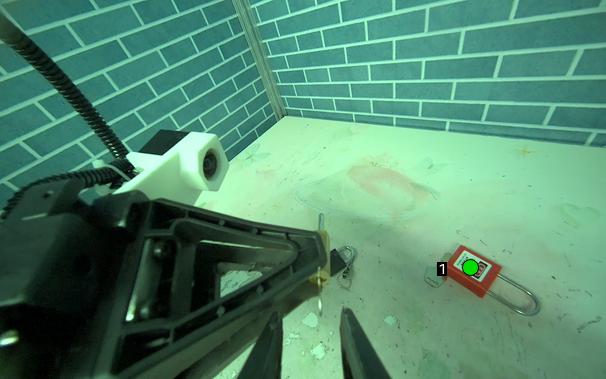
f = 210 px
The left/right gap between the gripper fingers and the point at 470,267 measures 19.9 cm to the right.
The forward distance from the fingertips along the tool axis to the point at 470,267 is 13.1 cm.
